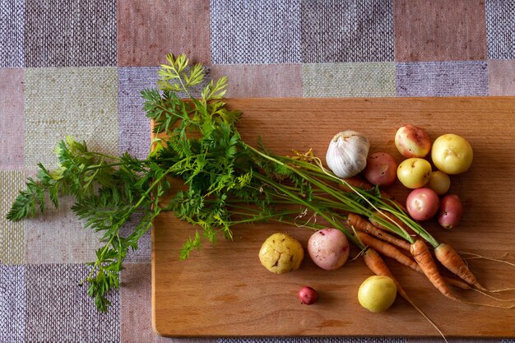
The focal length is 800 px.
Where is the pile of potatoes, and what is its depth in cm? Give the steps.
Pixel: (429, 178)
Endpoints: (422, 128), (442, 226)
Apparent size = √((442 − 422)² + (226 − 128)²) = 100 px
Real size ≈ 11.0 cm
Depth = focal length × real size / apparent size = 800 × 11.0 / 100 = 88.0 cm
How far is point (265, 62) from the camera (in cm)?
95.1
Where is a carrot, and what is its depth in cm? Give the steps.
Pixel: (387, 250)
Endpoints: (355, 232), (419, 268)
Apparent size = √((419 − 355)² + (268 − 232)²) = 73 px
Real size ≈ 8.2 cm
Depth = focal length × real size / apparent size = 800 × 8.2 / 73 = 89.9 cm
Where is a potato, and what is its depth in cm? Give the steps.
Pixel: (452, 154)
Endpoints: (434, 141), (469, 166)
Apparent size = √((469 − 434)² + (166 − 141)²) = 43 px
Real size ≈ 4.7 cm
Depth = focal length × real size / apparent size = 800 × 4.7 / 43 = 87.4 cm
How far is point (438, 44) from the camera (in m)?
0.950
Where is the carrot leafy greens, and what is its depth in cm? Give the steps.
Pixel: (201, 173)
Endpoints: (27, 183), (415, 222)
Apparent size = √((415 − 27)² + (222 − 183)²) = 390 px
Real size ≈ 43.5 cm
Depth = focal length × real size / apparent size = 800 × 43.5 / 390 = 89.2 cm
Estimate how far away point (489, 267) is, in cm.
89.6
